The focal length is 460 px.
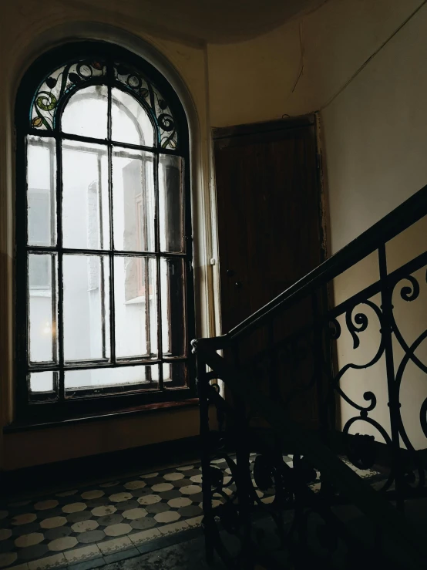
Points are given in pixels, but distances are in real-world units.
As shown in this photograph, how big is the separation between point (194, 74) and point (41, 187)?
5.18 feet

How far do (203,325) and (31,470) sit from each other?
62.3 inches

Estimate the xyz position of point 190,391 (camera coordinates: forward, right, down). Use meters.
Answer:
(3.64, -0.18, 0.84)

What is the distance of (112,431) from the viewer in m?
3.17

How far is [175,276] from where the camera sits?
3734 millimetres

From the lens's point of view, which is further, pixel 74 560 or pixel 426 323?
pixel 426 323

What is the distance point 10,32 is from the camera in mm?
3131

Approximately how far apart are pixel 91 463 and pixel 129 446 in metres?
0.28

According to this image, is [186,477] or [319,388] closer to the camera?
[319,388]

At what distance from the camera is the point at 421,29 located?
2.67 meters

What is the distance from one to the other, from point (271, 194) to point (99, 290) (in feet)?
4.94

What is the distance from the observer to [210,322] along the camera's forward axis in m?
3.67

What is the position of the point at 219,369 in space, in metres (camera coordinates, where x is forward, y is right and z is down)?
(1.67, 0.02, 0.31)

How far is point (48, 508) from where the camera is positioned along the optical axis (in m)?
2.52

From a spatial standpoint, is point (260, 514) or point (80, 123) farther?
point (80, 123)

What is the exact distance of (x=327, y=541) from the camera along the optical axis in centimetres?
138

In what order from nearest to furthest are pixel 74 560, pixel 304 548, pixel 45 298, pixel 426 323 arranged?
pixel 304 548
pixel 74 560
pixel 426 323
pixel 45 298

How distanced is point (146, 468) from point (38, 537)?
105cm

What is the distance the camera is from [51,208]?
3.32m

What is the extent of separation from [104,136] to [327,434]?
286 cm

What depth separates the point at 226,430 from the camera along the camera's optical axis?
187cm

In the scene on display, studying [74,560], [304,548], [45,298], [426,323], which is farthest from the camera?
[45,298]

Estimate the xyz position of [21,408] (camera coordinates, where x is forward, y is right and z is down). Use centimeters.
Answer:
(309, -129, 83)
